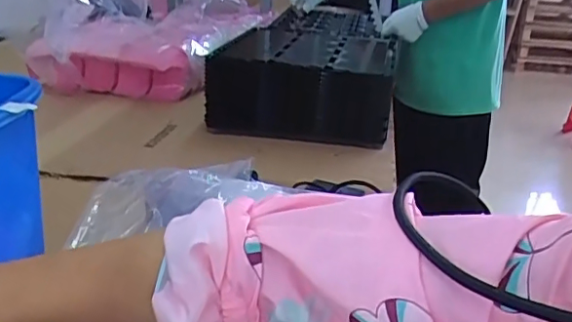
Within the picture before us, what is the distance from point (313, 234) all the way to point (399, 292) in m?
0.053

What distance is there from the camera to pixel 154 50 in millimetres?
1182

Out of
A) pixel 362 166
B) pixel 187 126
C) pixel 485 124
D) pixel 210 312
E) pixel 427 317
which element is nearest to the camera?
pixel 427 317

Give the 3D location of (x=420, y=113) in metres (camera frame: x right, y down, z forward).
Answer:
(0.369, -0.130, 1.522)

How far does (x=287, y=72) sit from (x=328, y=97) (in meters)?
0.114

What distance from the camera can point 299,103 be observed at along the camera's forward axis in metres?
1.118

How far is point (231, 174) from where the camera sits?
651 mm

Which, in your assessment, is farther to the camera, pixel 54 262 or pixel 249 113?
pixel 249 113

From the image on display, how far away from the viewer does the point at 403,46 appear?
134.3 cm

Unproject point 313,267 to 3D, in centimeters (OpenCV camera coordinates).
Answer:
(1.3, 5.1, 26.5)

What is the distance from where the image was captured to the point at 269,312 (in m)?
0.279

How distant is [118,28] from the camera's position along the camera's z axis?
4.551 feet

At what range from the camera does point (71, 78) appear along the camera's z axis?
1.246 metres

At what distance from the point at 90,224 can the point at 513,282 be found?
1.591ft

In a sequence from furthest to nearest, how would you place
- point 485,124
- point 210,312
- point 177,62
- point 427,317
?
point 485,124 > point 177,62 > point 210,312 > point 427,317

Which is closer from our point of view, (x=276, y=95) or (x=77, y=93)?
(x=276, y=95)

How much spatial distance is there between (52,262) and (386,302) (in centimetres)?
16.4

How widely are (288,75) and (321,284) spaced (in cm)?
79.5

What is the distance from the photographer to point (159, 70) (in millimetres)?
1182

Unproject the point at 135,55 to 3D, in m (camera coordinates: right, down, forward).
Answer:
(-0.322, -0.227, 1.208)

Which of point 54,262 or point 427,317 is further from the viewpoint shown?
point 54,262

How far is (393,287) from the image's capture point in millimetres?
250

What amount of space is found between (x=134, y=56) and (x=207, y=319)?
1.022 meters
